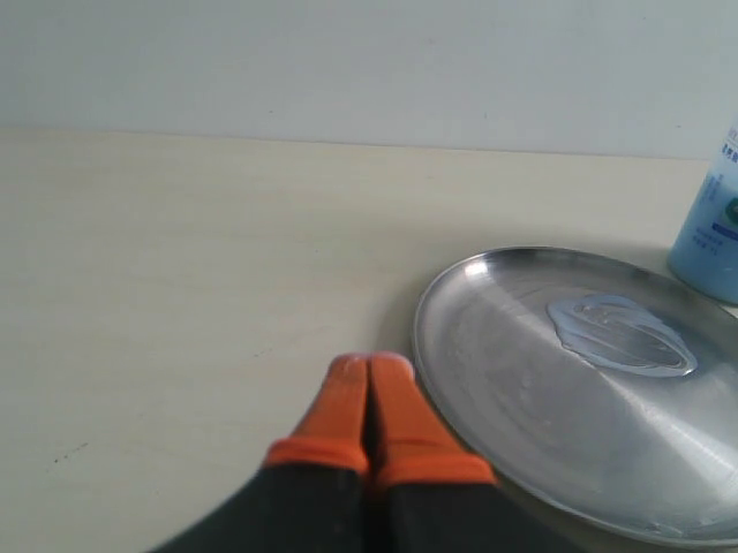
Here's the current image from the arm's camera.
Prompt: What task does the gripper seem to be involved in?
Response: It seems to be working with a round plate that has a smear of a gel-like substance on it.

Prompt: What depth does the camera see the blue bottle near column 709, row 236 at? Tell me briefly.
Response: Around 0.462 meters.

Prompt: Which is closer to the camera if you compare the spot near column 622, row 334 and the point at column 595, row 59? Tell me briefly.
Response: The spot near column 622, row 334, it seems.

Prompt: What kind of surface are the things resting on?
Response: They are on a pale, light wood-coloured tabletop next to a plain wall.

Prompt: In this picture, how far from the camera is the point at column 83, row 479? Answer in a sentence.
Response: Its depth is about 0.289 meters.

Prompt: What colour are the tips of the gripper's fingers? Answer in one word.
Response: Orange

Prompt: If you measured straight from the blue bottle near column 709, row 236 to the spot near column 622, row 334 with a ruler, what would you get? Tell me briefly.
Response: About 0.120 meters.

